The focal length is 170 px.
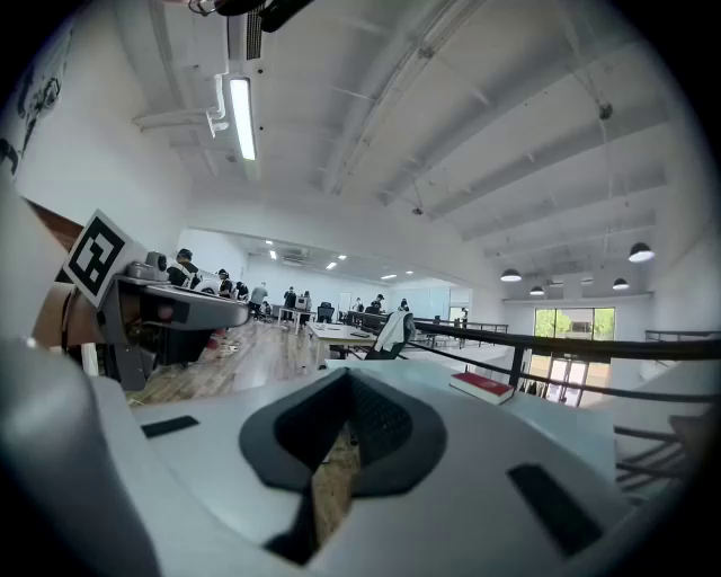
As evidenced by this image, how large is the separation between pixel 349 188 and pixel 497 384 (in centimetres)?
407.0

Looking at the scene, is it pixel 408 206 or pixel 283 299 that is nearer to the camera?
pixel 408 206

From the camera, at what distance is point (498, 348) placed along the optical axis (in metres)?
4.848

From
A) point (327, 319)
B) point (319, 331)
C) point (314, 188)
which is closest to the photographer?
point (319, 331)

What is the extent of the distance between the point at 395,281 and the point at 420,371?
4.838 m

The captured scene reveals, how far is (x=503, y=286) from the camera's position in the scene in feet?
17.659

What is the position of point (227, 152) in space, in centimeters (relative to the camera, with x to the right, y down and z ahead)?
(-232.0, -248.5, 218.5)

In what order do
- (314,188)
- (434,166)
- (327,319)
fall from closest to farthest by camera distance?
(434,166), (314,188), (327,319)

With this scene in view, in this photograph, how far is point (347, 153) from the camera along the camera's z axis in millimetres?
2310

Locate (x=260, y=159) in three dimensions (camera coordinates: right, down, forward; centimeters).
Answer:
(-173.6, -241.4, 251.3)

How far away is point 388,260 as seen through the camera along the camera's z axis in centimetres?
407.6

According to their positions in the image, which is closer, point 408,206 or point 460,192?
point 460,192

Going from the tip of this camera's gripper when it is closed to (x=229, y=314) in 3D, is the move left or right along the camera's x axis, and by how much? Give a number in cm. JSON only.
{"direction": "left", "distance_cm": 11.3}

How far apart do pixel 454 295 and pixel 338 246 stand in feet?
13.974

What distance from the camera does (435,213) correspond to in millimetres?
3975

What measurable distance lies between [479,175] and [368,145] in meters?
2.357

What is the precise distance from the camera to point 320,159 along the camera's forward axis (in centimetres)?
260.1

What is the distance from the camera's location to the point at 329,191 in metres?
3.375

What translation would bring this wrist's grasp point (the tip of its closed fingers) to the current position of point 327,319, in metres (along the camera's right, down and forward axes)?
(-0.711, 0.837, 4.525)

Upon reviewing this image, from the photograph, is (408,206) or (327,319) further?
(327,319)

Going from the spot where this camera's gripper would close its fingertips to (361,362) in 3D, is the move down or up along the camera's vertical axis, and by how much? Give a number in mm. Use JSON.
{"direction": "down", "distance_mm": 423}

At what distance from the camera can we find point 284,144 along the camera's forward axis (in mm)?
2254

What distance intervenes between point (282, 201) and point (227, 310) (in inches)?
151.50

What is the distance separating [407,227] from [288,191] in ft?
9.785

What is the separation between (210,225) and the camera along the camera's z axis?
2717 mm

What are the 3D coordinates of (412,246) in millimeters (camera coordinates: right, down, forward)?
(1551, -1073, 4201)

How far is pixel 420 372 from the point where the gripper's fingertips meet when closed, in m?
1.015
